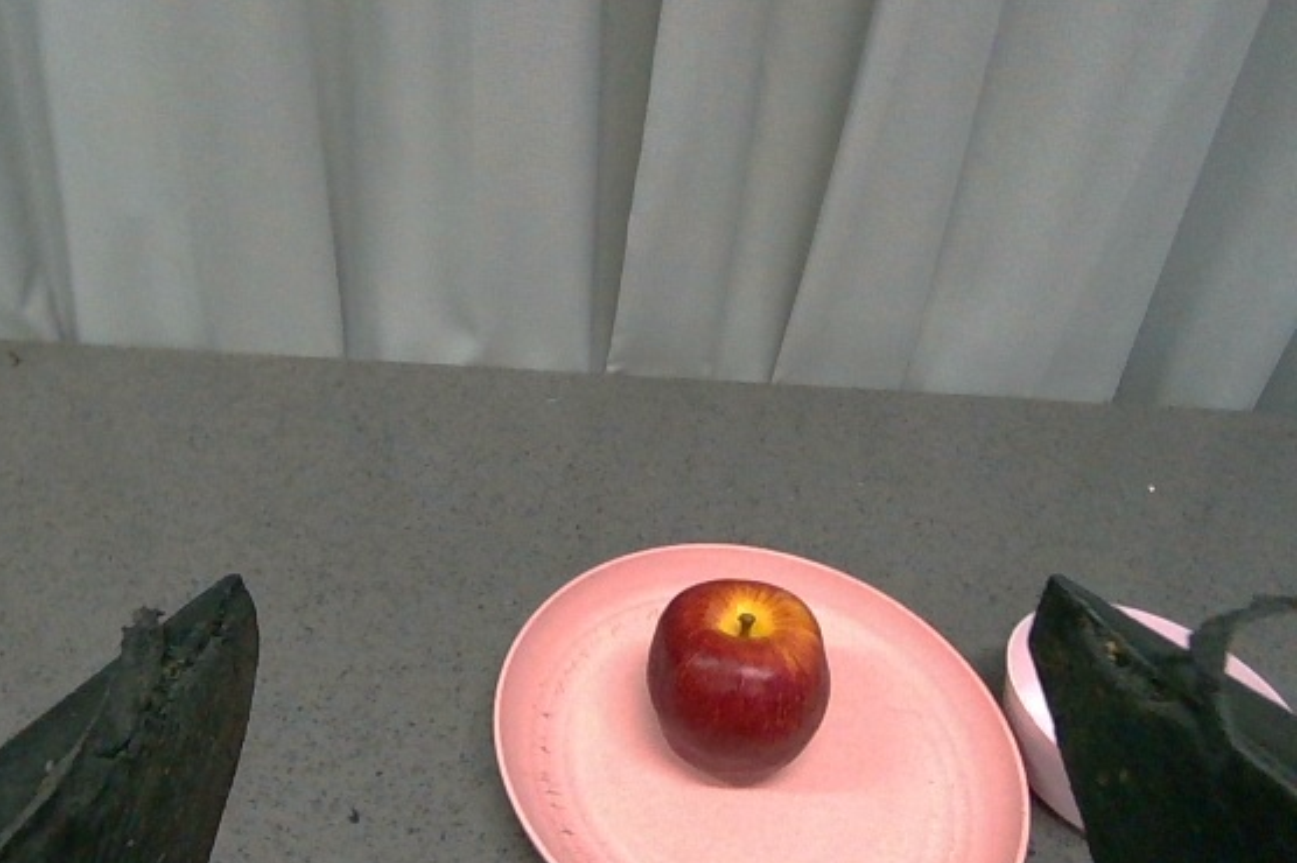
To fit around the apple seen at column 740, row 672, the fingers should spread 7.4 centimetres.
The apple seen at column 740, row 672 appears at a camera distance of 36.5 centimetres.
